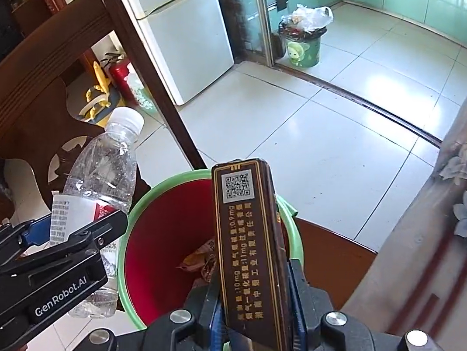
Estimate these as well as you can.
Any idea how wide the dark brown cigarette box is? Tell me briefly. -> 2.4 cm
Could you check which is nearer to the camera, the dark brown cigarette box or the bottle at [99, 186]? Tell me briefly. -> Going with the dark brown cigarette box.
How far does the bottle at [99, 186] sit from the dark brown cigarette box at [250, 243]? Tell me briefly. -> About 13.4 cm.
